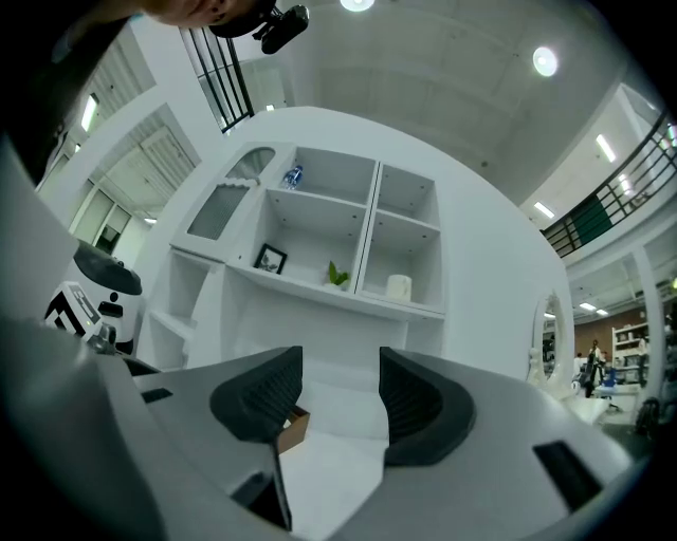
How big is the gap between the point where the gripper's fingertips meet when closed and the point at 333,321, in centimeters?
56.3

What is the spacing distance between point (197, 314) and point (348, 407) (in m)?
0.600

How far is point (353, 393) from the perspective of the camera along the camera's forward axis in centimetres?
50.6

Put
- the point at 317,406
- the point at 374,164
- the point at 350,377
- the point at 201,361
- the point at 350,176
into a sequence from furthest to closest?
the point at 350,176, the point at 374,164, the point at 350,377, the point at 317,406, the point at 201,361

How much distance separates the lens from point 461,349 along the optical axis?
0.583m

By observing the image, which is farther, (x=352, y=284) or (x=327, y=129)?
(x=327, y=129)

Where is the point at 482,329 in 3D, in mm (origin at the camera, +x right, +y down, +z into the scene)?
(720, 297, 613)

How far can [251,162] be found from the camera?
1.924 feet

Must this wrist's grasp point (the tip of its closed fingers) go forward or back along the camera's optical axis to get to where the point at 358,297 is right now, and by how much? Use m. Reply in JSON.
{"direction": "forward", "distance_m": 0.322}

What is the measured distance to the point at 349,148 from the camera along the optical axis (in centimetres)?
105.7

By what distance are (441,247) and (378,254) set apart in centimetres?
29.3

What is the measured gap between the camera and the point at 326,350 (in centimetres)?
60.6

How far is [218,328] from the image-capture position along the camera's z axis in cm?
44.2

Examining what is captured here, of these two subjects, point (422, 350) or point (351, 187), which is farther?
point (351, 187)

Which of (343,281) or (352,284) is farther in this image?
(343,281)

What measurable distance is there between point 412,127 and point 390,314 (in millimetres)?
4549

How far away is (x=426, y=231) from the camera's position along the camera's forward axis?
55.0cm

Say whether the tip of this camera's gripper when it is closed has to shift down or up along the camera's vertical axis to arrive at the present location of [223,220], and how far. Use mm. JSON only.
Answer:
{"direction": "up", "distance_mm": 225}

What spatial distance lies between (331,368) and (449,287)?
52.6 centimetres

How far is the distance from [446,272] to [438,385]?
527 mm

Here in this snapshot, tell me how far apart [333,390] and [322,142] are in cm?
159.4

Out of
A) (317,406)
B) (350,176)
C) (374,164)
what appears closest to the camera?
(317,406)

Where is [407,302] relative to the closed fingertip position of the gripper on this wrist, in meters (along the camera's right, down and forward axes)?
(0.204, 0.041, 0.326)

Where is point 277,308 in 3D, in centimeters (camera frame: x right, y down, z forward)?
(-26.2, 16.3, 65.0)

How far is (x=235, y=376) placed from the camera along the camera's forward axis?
50 mm

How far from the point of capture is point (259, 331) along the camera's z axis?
2.014ft

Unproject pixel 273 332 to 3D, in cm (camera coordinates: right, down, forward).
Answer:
(-27.3, 26.1, 61.7)
